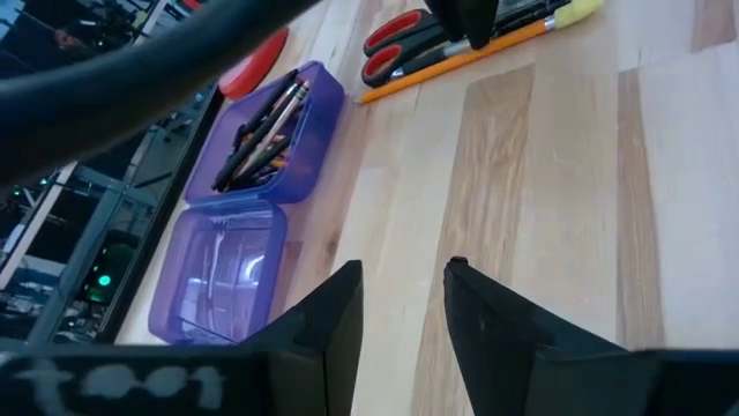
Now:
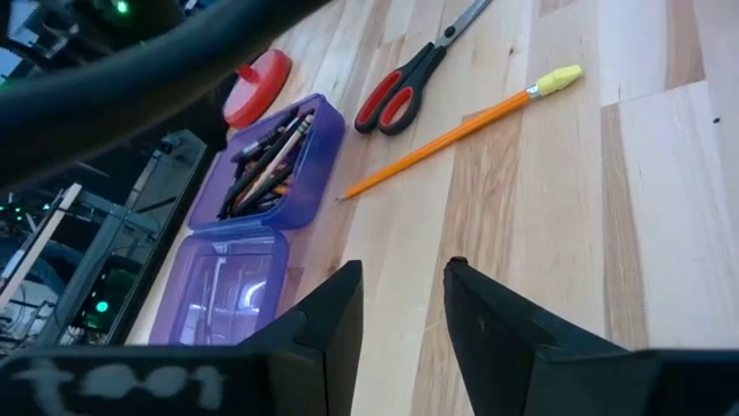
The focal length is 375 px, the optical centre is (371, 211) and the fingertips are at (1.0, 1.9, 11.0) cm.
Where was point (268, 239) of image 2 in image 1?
[266, 213]
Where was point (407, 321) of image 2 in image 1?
[409, 295]
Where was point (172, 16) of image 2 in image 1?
out of view
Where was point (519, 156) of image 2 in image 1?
[528, 125]
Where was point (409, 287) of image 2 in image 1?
[411, 261]
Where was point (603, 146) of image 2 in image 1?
[620, 112]
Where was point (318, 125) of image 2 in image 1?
[315, 95]
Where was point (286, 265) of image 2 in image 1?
[285, 239]
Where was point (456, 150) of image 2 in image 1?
[462, 117]
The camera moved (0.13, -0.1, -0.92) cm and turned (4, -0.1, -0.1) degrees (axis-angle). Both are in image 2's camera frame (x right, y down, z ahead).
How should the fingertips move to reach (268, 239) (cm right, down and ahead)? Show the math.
Same point in image 1: (266, 213)
Lens distortion: small
Without the rotation = (266, 213) rotated by (-4, 0.1, 0.1) degrees = (266, 239)
Shift in x = 266 - 268 = -2 px, too small to triangulate
Estimated depth ≈ 33.6 cm
Right of the camera = (x - centre x) × depth / focal length = (268 - 371) × 33.6 / 375 = -9.2 cm
Down from the camera = (y - centre y) × depth / focal length = (239 - 211) × 33.6 / 375 = 2.5 cm
From the fingertips = (right, down, depth) - fingertips = (-9.2, 2.5, 33.6) - (1.0, 1.9, 11.0) = (-10.2, 0.6, 22.6) cm
Between the fingers? no
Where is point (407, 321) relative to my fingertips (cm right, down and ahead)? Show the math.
Same point in image 1: (409, 295)
Lens distortion: small
Without the rotation = (409, 295) rotated by (-4, 0.1, 0.1) degrees = (410, 323)
Shift in x = 410 - 407 = 3 px, too small to triangulate
Estimated depth ≈ 22.4 cm
Right of the camera = (x - centre x) × depth / focal length = (407 - 371) × 22.4 / 375 = 2.2 cm
Down from the camera = (y - centre y) × depth / focal length = (321 - 211) × 22.4 / 375 = 6.6 cm
From the fingertips = (right, down, depth) - fingertips = (2.2, 6.6, 22.4) - (1.0, 1.9, 11.0) = (1.2, 4.7, 11.4) cm
Between the fingers? no
